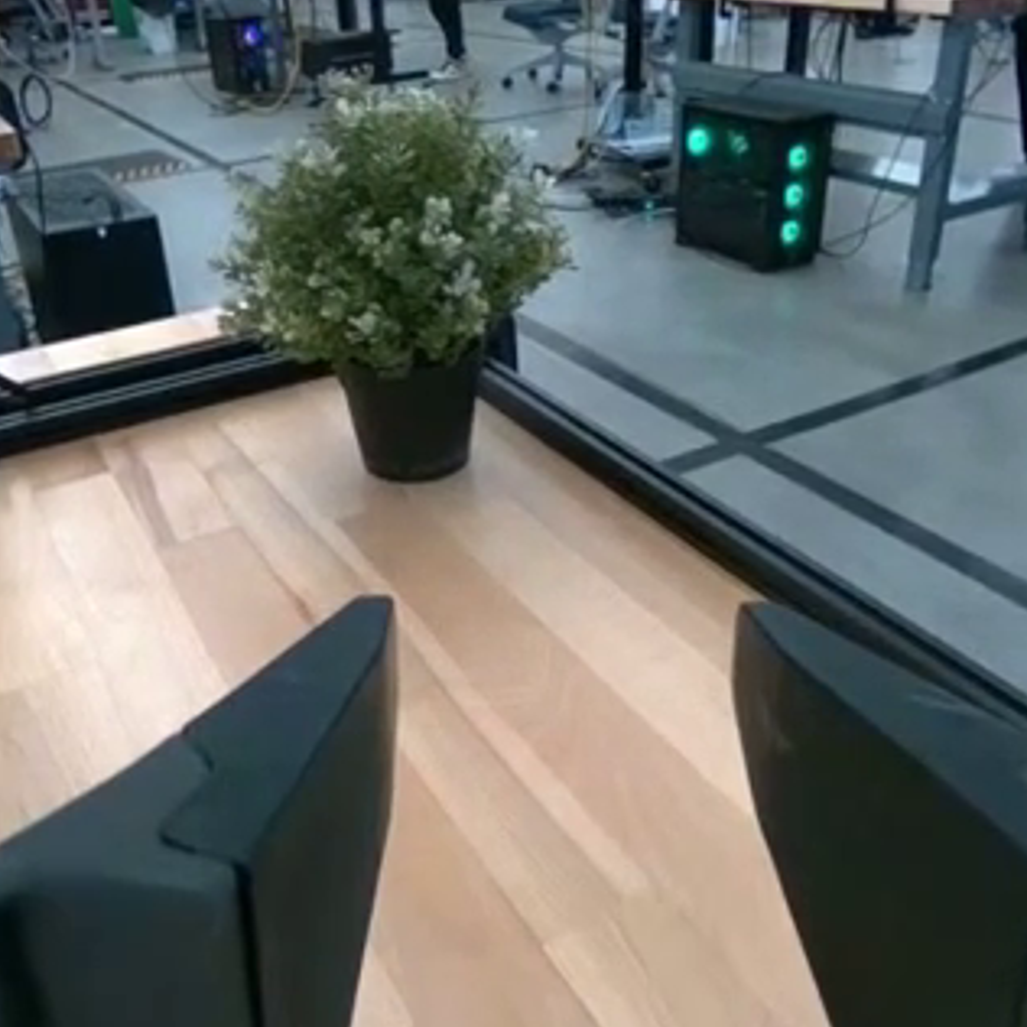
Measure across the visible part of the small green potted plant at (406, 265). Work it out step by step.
Real size ≈ 15.7 cm
Opposite edges: (313, 359), (518, 154)
Size in the image = √((518 - 313)² + (359 - 154)²) = 290 px
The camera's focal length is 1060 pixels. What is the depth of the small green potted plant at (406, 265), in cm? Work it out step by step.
Distance = focal length × real size / size in the image = 1060 × 15.7 / 290 = 57.4 cm
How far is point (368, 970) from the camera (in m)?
0.340
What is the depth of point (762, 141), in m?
3.329
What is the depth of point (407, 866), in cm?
37.8
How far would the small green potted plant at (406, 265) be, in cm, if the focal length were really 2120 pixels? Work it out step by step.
Distance = focal length × real size / size in the image = 2120 × 15.7 / 290 = 114.8 cm
